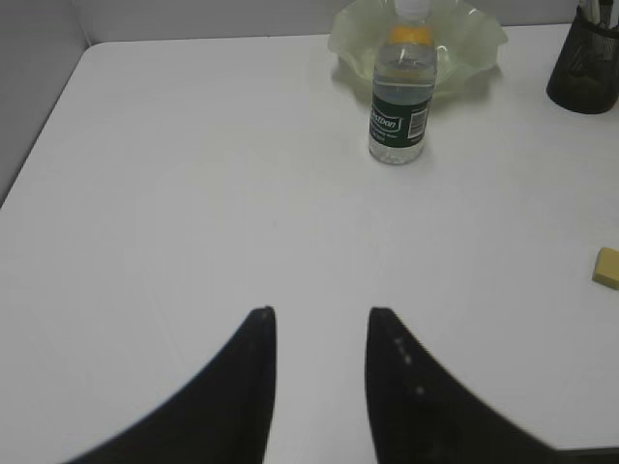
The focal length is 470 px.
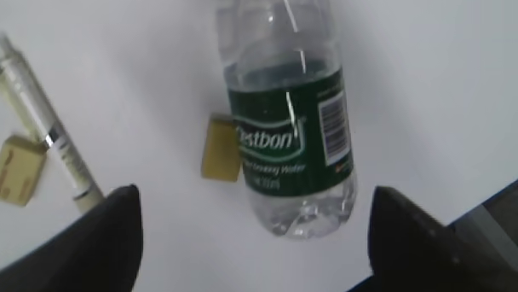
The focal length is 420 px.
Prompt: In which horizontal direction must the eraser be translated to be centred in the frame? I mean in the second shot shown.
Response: right

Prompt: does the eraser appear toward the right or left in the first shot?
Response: right

